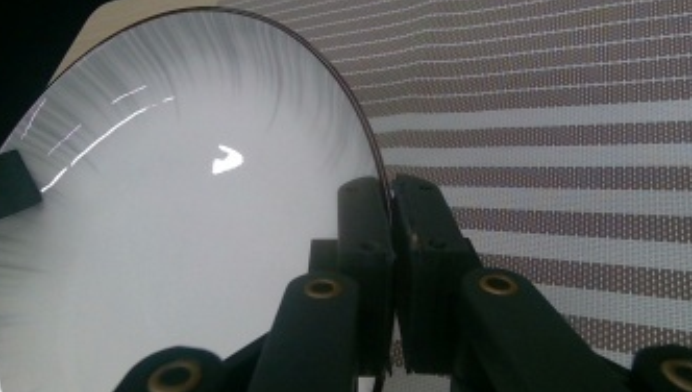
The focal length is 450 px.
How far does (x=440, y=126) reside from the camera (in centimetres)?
25.7

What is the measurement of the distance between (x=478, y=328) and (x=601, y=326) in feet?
0.485

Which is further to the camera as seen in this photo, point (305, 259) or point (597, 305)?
point (597, 305)

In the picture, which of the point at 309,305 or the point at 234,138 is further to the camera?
the point at 234,138

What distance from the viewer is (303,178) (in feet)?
0.542

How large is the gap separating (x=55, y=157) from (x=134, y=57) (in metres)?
0.056

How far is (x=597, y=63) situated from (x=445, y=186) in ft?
0.329

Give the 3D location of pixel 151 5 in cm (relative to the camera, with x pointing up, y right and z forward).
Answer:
(21.7, -22.2, 50.4)

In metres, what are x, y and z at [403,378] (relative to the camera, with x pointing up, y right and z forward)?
(-0.082, 0.026, 0.207)

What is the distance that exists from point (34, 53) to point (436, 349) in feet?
3.094

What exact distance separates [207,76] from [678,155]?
0.662 feet

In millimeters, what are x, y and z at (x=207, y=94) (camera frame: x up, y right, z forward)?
(41, -56, 180)

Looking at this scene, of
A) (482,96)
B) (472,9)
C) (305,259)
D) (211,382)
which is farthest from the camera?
(472,9)

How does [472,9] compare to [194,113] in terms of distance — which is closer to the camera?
[194,113]

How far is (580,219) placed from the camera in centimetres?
20.2

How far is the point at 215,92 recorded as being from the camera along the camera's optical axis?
0.587 ft

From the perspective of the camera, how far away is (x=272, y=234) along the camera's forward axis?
16.8cm

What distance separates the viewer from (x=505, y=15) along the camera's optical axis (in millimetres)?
271

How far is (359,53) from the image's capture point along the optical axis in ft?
1.031

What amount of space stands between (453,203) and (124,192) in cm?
15.5

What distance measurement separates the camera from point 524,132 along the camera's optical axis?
232mm

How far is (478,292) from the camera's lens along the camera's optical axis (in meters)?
0.068

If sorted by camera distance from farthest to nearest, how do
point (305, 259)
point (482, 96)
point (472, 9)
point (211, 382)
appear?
point (472, 9) > point (482, 96) > point (305, 259) > point (211, 382)
